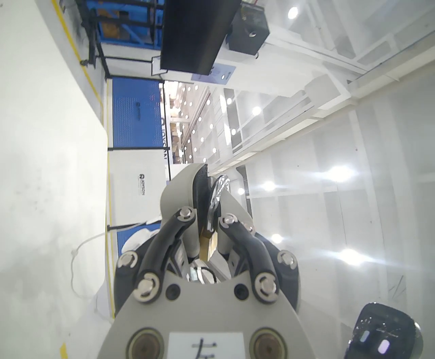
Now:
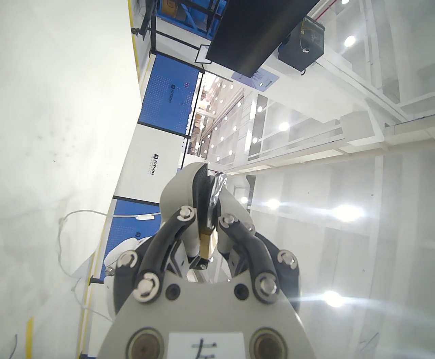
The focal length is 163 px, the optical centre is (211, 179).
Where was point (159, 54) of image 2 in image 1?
[115, 77]
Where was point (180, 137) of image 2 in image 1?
[160, 151]
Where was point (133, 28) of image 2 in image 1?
[81, 61]
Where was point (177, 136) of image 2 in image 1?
[157, 150]
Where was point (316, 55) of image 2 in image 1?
[264, 35]
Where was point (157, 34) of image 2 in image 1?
[107, 59]
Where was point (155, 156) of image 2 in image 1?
[141, 176]
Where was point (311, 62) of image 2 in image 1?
[261, 44]
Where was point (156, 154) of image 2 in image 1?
[141, 173]
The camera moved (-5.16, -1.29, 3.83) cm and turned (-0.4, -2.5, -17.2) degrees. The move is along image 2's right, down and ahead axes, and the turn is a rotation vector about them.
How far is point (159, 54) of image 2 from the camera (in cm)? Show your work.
In image 1: (115, 77)
Lens distortion: too large to triangulate
Depth by eye ≈ 317.3 cm
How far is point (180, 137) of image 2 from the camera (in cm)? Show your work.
In image 1: (160, 151)
Lens distortion: small
Corrected for the turn = (160, 151) rotated by (0.4, 2.5, 17.2) degrees = (178, 138)
Parallax in x = 178 - 180 = -2 px, too small to triangulate
Depth by eye ≈ 331.6 cm
